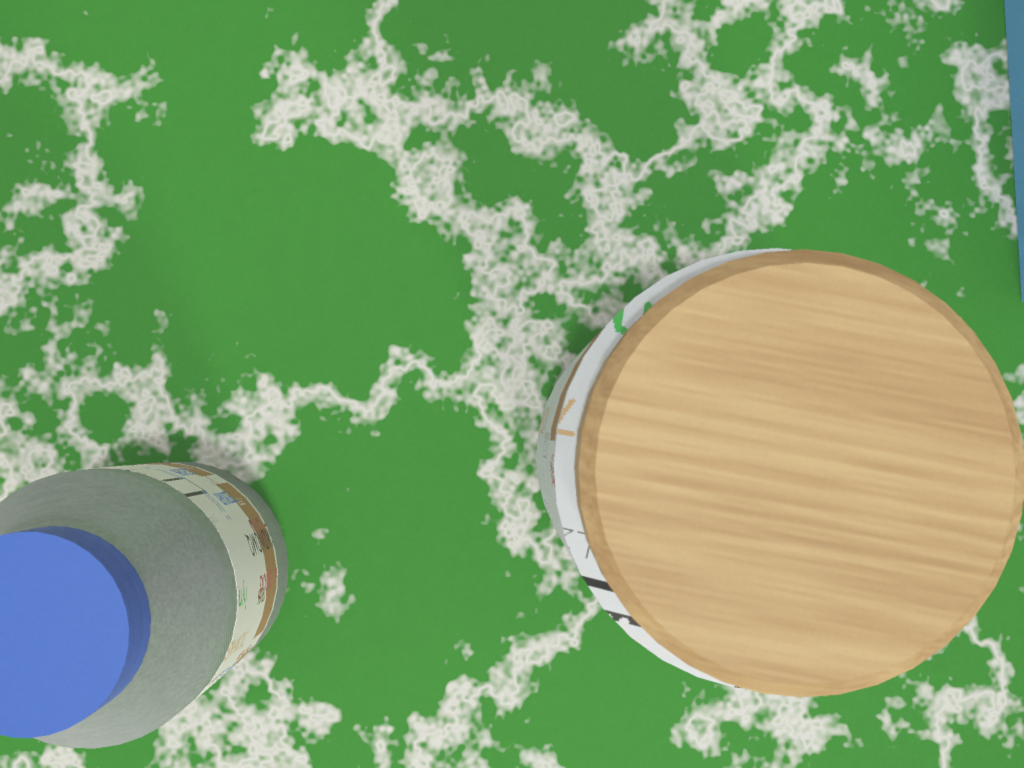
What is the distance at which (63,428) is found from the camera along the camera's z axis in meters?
0.31

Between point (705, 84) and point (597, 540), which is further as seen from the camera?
point (705, 84)

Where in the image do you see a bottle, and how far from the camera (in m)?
(129, 596), 0.211 m

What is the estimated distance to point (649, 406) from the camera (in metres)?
0.18

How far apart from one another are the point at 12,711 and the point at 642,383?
0.10 m

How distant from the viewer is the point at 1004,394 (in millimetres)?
182

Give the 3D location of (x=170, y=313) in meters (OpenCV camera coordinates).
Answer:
(-0.074, -0.015, 0.309)

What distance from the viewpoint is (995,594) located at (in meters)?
0.31

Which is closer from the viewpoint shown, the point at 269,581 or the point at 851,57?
the point at 269,581

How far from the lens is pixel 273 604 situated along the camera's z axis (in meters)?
0.29

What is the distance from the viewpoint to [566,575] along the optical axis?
307 millimetres

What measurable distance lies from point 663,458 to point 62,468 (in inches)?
6.81

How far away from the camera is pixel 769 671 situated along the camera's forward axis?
0.18m

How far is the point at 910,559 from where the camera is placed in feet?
0.59

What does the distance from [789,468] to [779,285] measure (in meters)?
0.02

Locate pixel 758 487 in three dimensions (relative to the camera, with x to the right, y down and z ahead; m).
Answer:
(0.031, 0.013, 0.180)

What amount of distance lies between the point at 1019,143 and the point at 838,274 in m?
0.15

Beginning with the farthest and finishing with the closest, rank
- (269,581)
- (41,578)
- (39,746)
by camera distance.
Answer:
(39,746), (269,581), (41,578)
